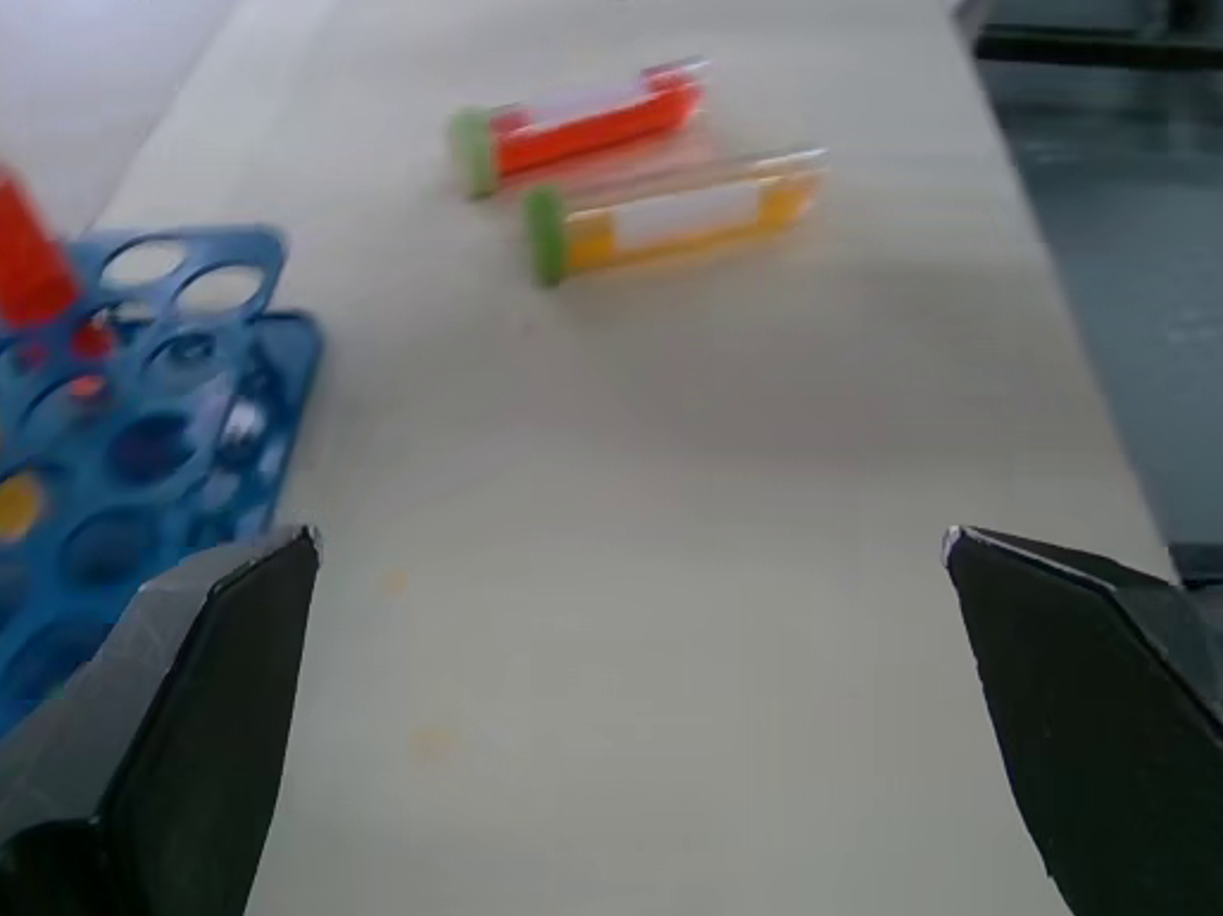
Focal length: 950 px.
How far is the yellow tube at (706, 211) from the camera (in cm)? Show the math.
True size: about 10.9 cm
Edges: (532, 237), (815, 195)
Size in pixels = sqrt((815 - 532)^2 + (237 - 195)^2) = 286 px
Depth = focal length * true size / size in pixels = 950 * 10.9 / 286 = 36.2 cm
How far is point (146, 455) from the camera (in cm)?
27.3
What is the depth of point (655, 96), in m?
0.40
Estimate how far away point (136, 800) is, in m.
0.06
